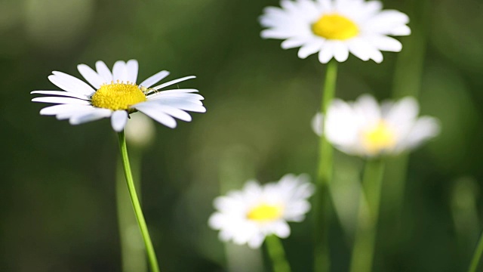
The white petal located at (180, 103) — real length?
0.6 in
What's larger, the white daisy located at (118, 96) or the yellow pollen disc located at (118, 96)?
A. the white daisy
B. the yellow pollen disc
A. the white daisy
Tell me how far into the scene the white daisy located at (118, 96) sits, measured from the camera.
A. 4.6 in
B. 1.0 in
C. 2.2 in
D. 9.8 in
D. 9.8 in
